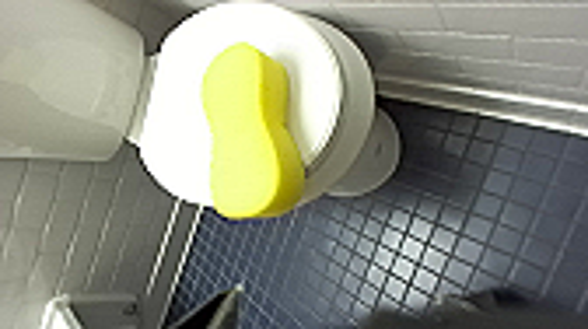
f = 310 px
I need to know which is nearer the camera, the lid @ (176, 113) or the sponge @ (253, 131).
sponge

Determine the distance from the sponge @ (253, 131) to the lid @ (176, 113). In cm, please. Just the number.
29.4

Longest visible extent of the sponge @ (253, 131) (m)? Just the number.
0.224

